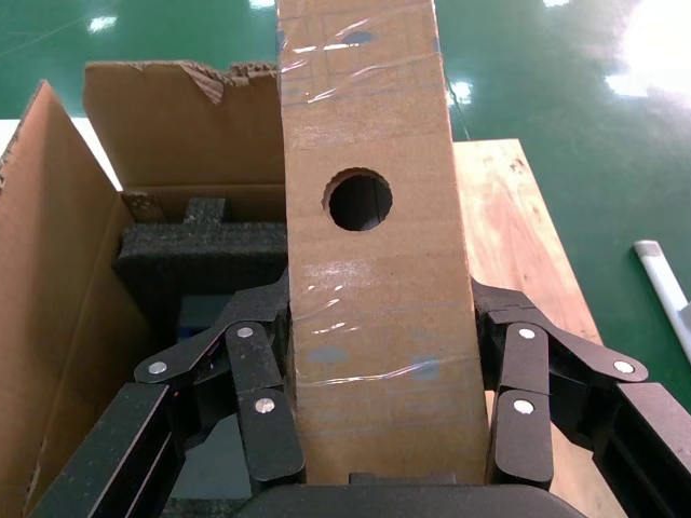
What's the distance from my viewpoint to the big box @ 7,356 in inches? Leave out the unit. 12.9
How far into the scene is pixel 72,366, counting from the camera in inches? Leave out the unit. 16.1
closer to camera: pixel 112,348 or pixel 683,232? pixel 112,348
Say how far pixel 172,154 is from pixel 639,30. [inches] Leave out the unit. 85.3
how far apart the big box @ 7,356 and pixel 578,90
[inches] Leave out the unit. 75.6
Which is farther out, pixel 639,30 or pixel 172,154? pixel 639,30
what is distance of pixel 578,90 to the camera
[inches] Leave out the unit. 68.4
